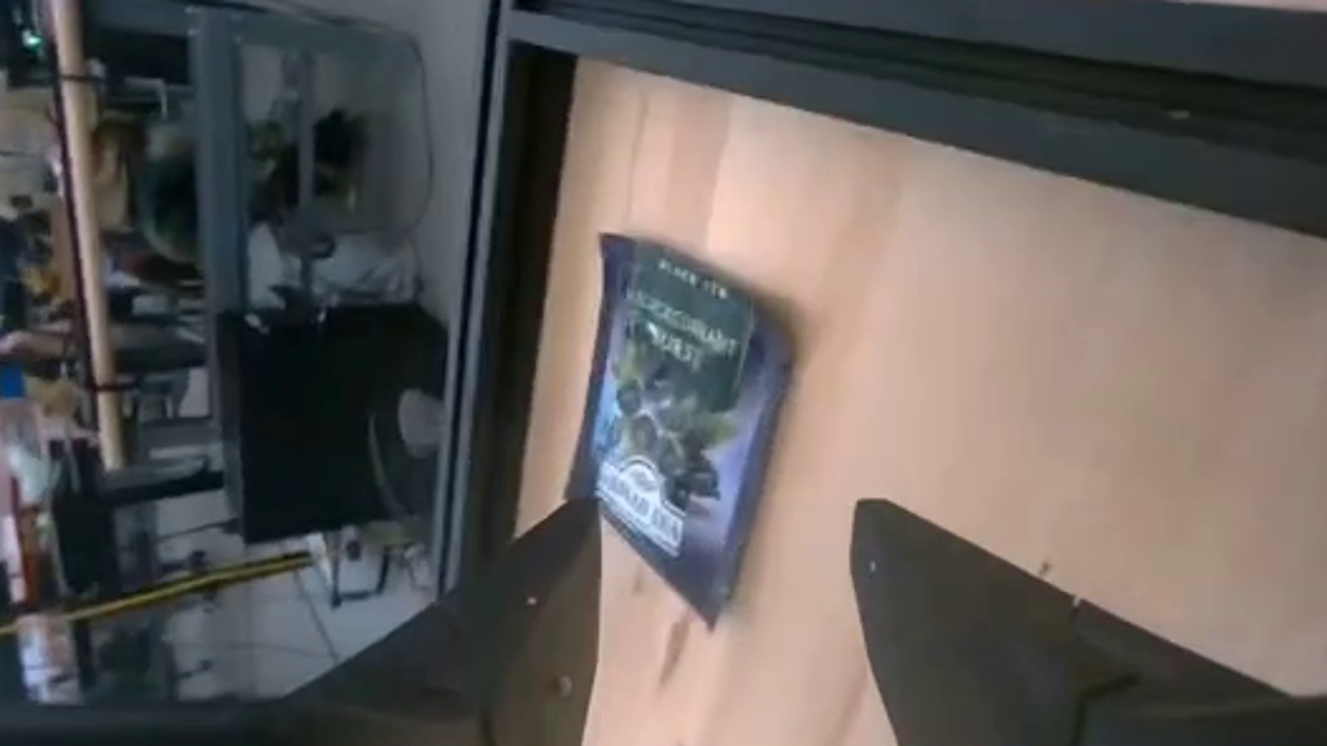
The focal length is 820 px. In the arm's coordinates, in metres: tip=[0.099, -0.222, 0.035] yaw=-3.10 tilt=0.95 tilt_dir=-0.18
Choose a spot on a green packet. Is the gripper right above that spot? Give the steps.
Green packet: pixel (696, 352)
Going straight down, the gripper lands at: (948, 476)
Gap right in the picture: about -0.062 m
Gap up in the picture: about 0.015 m
Picture right, in the arm's axes = (cos(yaw), sin(yaw)) = (cos(-3.10), sin(-3.10)) = (-0.999, -0.042)
Picture up, in the arm's axes = (-sin(yaw), cos(yaw)) = (0.042, -0.999)
Move = gap right * picture right + gap up * picture up = -0.062 * (-0.999, -0.042) + 0.015 * (0.042, -0.999) = (0.063, -0.012) m
Target = tip + move = (0.099, -0.222) + (0.063, -0.012) = (0.162, -0.234) m
Distance to move = sqrt(0.063^2 + (-0.012)^2) = 0.064 m
Lined up (within 0.02 m)? 0.064 >= 0.02, so no
